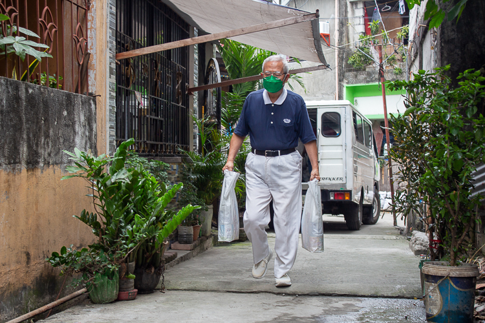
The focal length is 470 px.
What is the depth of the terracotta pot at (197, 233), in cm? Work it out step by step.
Endpoints: (196, 224), (196, 240)
Real size: about 20.2 cm
Size in pixels = 240 - 224 = 16 px
Depth = focal length * real size / size in pixels = 470 * 20.2 / 16 = 593.4 cm
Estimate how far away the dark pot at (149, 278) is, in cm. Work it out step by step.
Endpoints: (151, 266), (151, 292)
Real size: about 22.1 cm
Size in pixels = 292 - 266 = 26 px
Depth = focal length * real size / size in pixels = 470 * 22.1 / 26 = 399.5 cm
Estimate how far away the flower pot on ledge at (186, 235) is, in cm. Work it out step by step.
Endpoints: (185, 226), (185, 243)
Real size: about 22.3 cm
Size in pixels = 243 - 226 = 17 px
Depth = focal length * real size / size in pixels = 470 * 22.3 / 17 = 616.5 cm
